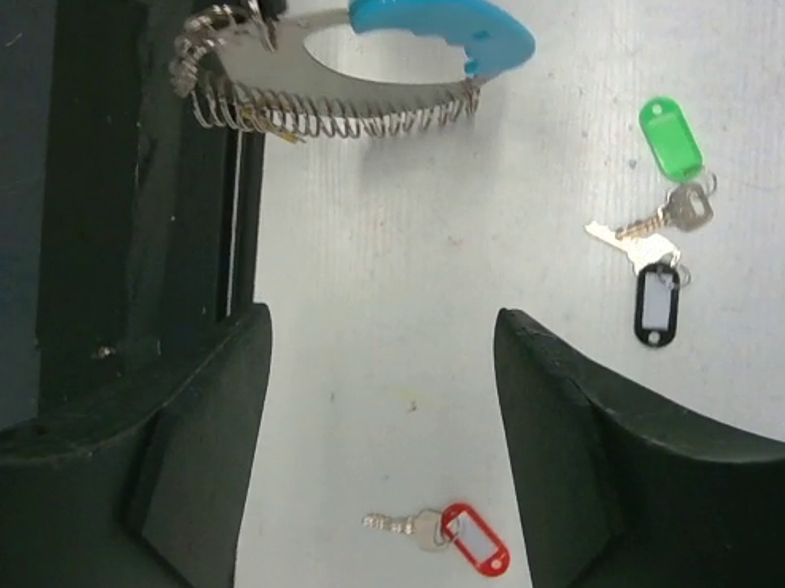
To reach the red-tagged key @ (466, 528) starting at the green-tagged key @ (663, 123), which would be the wrong way to move in the image, left or right? -> right
Looking from the camera, where would a wedge on the black-tagged key @ (657, 310) stop it from drifting sideways into the red-tagged key @ (466, 528), right or left? -> left
Using screen coordinates where y increases downward, is the dy needed to move a cursor from the black-tagged key @ (657, 310) to the green-tagged key @ (663, 123) negative or positive? -> negative
If this photo were printed and then turned round through a full circle, which side would the green-tagged key @ (663, 123) be on, left or right? -> right
If the black-tagged key @ (657, 310) slid a bit rightward in the camera's view, would the room between it and the gripper become larger or smaller? -> larger
If you swept your eyes down from the top edge of the picture, which of the red-tagged key @ (466, 528) or the green-tagged key @ (663, 123) would you come to first? -> the green-tagged key
